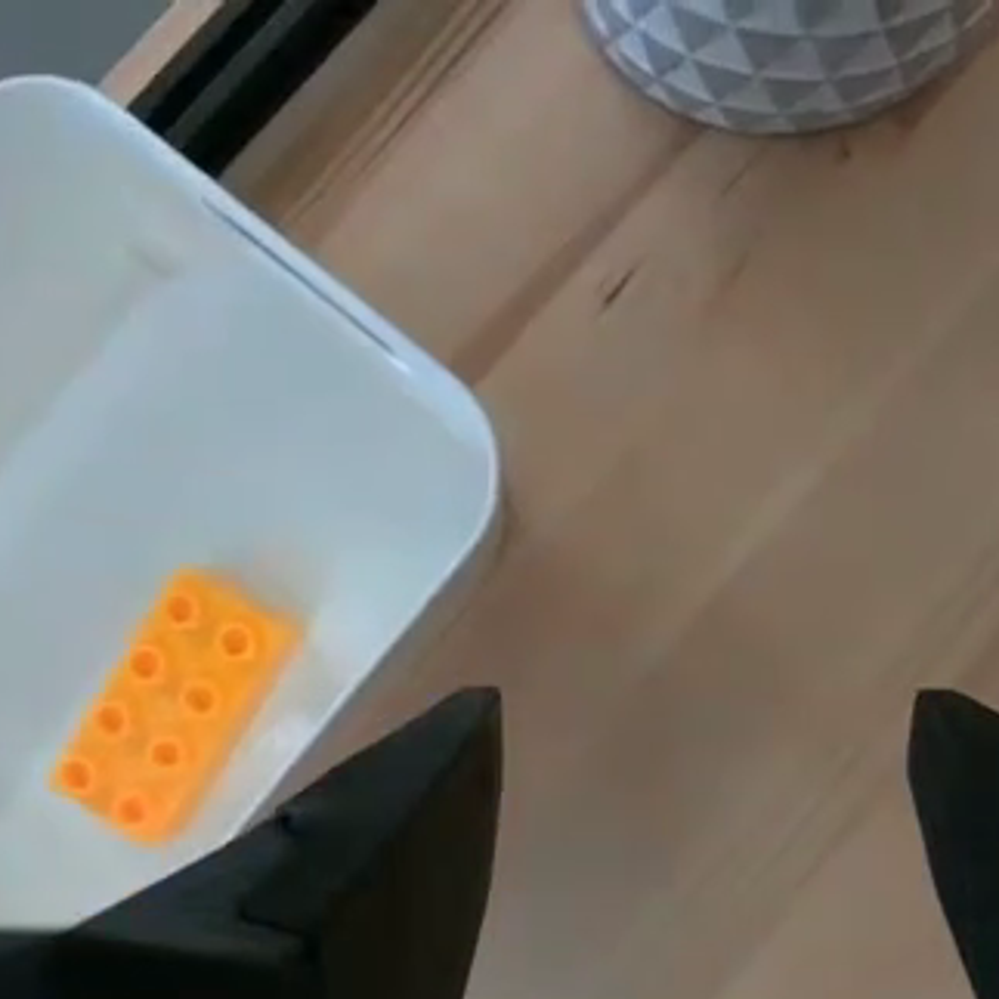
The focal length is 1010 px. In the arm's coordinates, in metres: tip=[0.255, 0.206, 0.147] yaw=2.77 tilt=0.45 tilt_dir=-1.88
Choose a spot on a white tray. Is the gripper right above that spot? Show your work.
White tray: pixel (10, 465)
Where the gripper would land: (693, 696)
Gap right in the image: about -0.186 m
Gap up in the image: about 0.064 m
Image right, in the arm's axes = (cos(yaw), sin(yaw)) = (cos(2.77), sin(2.77)) = (-0.932, 0.363)
Image up, in the arm's axes = (-sin(yaw), cos(yaw)) = (-0.363, -0.932)
Move = gap right * image right + gap up * image up = -0.186 * (-0.932, 0.363) + 0.064 * (-0.363, -0.932) = (0.150, -0.127) m
Target = tip + move = (0.255, 0.206) + (0.150, -0.127) = (0.405, 0.079) m
Distance to move = sqrt(0.150^2 + (-0.127)^2) = 0.197 m
Lined up (within 0.02 m)? 0.197 >= 0.02, so no
